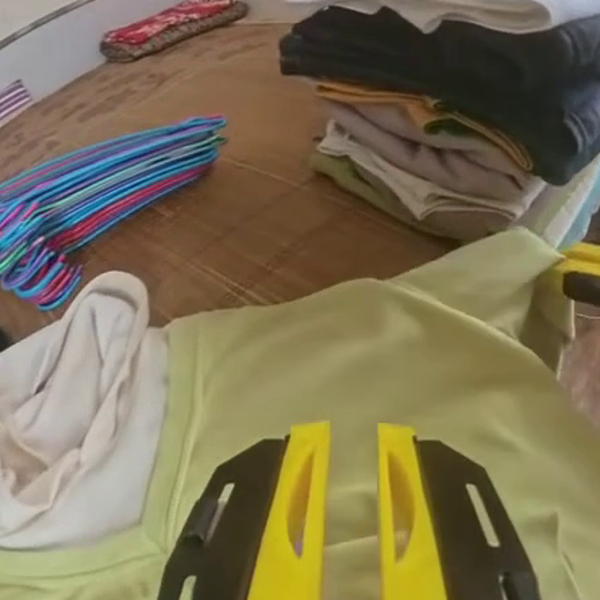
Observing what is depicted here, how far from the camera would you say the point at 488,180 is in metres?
0.371

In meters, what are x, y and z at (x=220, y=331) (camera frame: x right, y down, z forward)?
(-0.073, 0.027, 0.353)

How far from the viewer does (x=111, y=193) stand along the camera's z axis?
514 mm

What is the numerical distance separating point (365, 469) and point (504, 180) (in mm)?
314

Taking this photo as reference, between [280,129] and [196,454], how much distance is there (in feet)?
2.044

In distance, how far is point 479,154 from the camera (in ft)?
1.174

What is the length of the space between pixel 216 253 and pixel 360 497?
351 millimetres

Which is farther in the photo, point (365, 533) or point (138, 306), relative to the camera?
point (138, 306)

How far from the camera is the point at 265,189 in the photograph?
571 millimetres

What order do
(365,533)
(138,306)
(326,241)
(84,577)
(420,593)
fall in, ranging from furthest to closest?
(326,241), (138,306), (84,577), (365,533), (420,593)

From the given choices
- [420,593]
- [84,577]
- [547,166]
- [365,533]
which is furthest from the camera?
[547,166]

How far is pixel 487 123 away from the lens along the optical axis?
0.321 m

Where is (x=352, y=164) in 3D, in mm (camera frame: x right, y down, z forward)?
(64, -186, 516)

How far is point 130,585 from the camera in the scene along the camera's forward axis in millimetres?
225

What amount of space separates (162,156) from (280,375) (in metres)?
0.370

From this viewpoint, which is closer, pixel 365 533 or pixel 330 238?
pixel 365 533

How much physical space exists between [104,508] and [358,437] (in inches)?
8.85

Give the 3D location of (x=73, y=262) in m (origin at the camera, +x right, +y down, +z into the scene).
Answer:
(-0.336, -0.075, 0.538)

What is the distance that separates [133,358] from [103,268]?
220 mm

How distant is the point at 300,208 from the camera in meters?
0.525

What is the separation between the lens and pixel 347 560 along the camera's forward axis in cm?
18.7

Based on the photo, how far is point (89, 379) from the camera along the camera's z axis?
35.3cm

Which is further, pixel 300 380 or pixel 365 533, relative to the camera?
pixel 300 380
